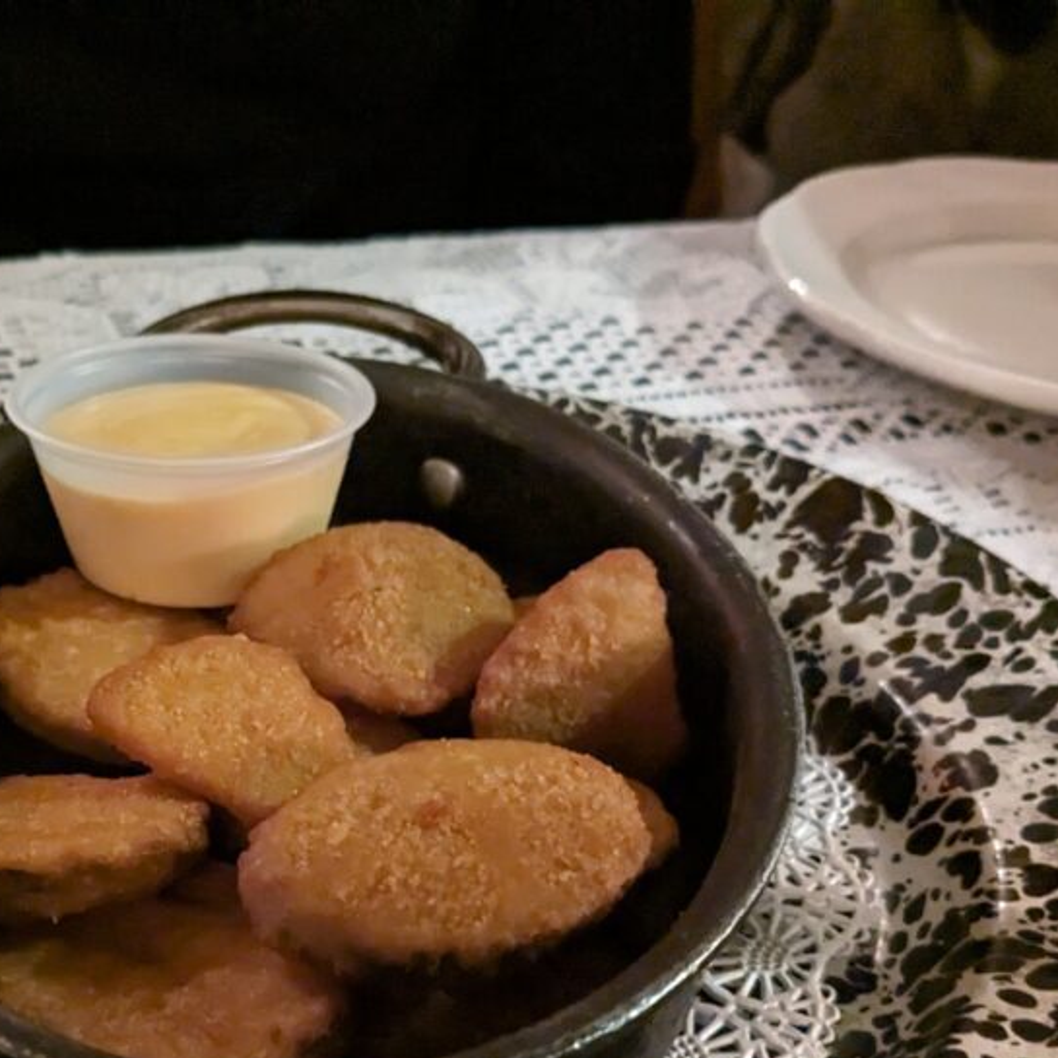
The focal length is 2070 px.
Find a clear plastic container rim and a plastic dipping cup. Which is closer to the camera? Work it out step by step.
Clear plastic container rim: pixel (185, 367), depth: about 42.3 cm
Plastic dipping cup: pixel (189, 495), depth: about 37.6 cm
Compare the depths: 37.6 < 42.3
Answer: plastic dipping cup
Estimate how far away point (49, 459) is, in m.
0.38
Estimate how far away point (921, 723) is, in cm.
39.3
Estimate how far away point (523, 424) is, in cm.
39.7
